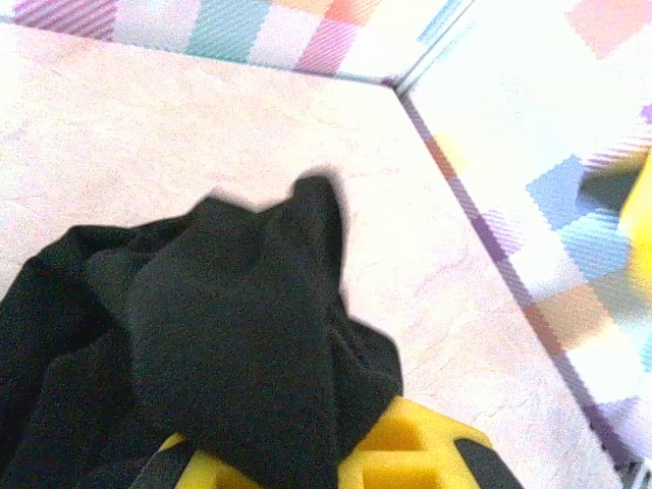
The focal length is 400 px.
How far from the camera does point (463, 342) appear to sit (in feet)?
1.641

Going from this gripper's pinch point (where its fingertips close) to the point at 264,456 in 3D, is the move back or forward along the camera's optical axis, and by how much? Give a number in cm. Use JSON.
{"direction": "back", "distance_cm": 3.4}

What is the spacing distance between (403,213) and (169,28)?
1.230 ft

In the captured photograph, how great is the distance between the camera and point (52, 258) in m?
0.261

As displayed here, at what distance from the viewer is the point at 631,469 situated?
22.89 inches

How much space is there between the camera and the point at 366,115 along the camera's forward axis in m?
0.639

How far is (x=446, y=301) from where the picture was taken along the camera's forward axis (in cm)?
52.2

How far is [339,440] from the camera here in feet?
0.202

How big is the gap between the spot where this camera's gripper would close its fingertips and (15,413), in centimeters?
21.6

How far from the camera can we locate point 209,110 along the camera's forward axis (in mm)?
460

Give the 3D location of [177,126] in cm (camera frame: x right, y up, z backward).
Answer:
(-15.1, 12.6, -42.3)

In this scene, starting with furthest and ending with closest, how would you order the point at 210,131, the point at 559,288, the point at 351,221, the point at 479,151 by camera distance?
1. the point at 479,151
2. the point at 559,288
3. the point at 351,221
4. the point at 210,131

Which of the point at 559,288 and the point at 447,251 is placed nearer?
the point at 447,251

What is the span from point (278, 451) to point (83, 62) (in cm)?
46.4

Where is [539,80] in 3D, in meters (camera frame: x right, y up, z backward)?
(0.337, 0.254, -0.609)

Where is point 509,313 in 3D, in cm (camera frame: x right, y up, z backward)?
(28.1, -10.0, -58.9)

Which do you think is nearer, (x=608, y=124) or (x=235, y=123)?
(x=235, y=123)

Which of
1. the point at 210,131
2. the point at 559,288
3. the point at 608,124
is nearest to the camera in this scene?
the point at 210,131

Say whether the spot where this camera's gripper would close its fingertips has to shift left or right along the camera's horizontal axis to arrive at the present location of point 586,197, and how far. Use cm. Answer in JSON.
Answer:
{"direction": "right", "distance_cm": 11.7}

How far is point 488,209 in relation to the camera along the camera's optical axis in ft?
2.305

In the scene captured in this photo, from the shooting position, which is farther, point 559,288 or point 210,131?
point 559,288

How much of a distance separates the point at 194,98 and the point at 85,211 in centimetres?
19.7

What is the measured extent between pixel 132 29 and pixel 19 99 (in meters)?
0.160

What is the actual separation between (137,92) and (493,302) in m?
0.532

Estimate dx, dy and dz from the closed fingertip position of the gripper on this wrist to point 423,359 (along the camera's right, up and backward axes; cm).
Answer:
(11.6, -9.3, -35.9)

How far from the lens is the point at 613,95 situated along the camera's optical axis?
54.5 centimetres

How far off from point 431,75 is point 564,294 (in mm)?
448
